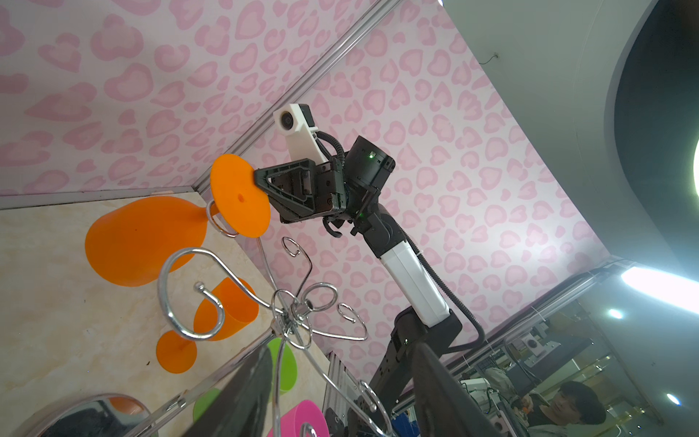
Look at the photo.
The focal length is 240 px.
Input: For my depth test, please say which of pixel (343,45) and pixel (122,280) is the farther object.
Output: Pixel (343,45), it's more distant.
Input: How far into the scene is pixel (628,137), counting from the camera?
Output: It's about 1.826 meters away.
Input: Taking pixel (409,299) as the reference, how far behind it is pixel (467,102) in depth?
Output: Close to 0.330 meters.
Input: Say how far pixel (343,45) is from pixel (409,299).
Output: Around 0.698 meters, point to point.
Input: Compute the depth of pixel (478,239) in camera coordinates.
Output: The camera is 0.822 meters from pixel (478,239).
Input: What distance is pixel (386,91) from the camera at?
Output: It's about 0.772 meters away.
Input: Measure how far pixel (122,280) and pixel (467,102) are from each other.
Output: Approximately 0.901 meters.
